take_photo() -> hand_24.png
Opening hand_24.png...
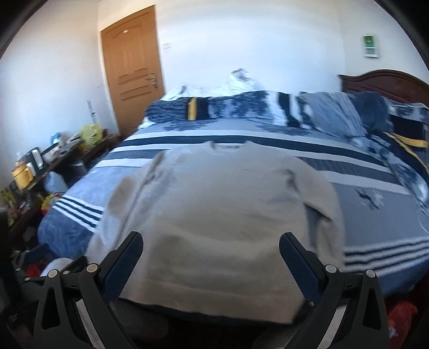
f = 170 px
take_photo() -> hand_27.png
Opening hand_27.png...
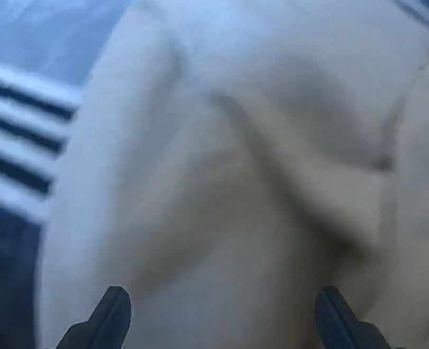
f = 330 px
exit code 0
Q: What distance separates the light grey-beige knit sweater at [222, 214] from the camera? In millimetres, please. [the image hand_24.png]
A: 338 millimeters
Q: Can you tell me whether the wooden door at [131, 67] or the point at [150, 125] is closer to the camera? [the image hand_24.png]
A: The point at [150, 125]
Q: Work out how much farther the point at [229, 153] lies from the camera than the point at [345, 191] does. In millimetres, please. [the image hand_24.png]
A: 190 millimeters
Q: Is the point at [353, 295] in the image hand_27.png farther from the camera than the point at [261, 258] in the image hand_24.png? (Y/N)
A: N
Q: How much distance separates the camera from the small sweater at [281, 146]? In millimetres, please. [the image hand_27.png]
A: 200 millimeters
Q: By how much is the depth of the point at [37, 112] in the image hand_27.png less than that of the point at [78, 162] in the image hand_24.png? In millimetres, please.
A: 1054 millimeters
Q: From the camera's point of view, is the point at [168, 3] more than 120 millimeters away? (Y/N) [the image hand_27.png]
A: Y
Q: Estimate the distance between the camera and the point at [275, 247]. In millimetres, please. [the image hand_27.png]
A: 173 millimeters
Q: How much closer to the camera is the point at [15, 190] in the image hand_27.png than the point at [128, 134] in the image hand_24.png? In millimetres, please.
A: 2194 millimeters
